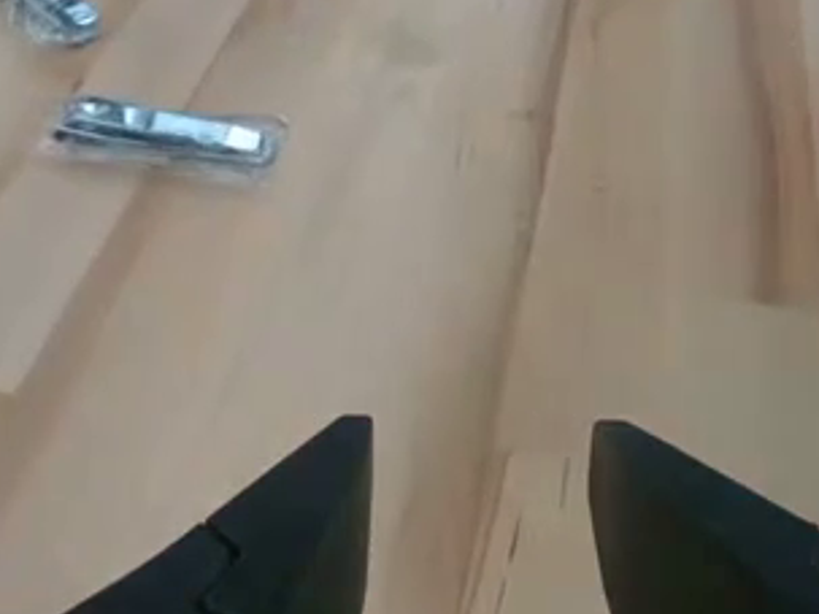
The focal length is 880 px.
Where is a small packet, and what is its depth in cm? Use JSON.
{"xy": [220, 147], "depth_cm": 31.0}
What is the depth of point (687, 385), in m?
0.251
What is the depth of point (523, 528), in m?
0.225
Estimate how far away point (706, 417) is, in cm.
24.4
